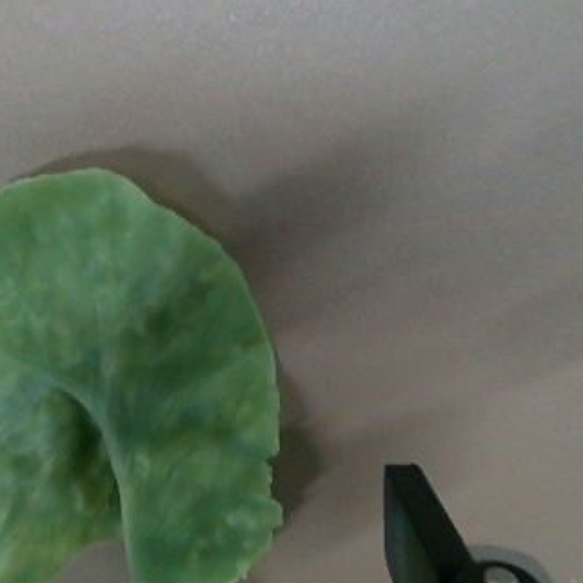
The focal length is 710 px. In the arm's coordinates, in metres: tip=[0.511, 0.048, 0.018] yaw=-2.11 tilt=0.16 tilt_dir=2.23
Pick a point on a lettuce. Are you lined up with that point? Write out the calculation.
Lettuce: at (86, 391)
Where the gripper would land: (188, 427)
Error right in the picture: about -0.027 m
Error up in the picture: about 0.008 m
Picture right, in the arm's axes = (cos(yaw), sin(yaw)) = (cos(-2.11), sin(-2.11)) = (-0.513, -0.858)
Picture up, in the arm's axes = (-sin(yaw), cos(yaw)) = (0.858, -0.513)
Move = error right * picture right + error up * picture up = -0.027 * (-0.513, -0.858) + 0.008 * (0.858, -0.513) = (0.021, 0.019) m
New position = tip + move = (0.511, 0.048) + (0.021, 0.019) = (0.532, 0.067) m
Length of the move = sqrt(0.021^2 + 0.019^2) = 0.028 m
Lined up (within 0.02 m)? 0.028 >= 0.02, so no
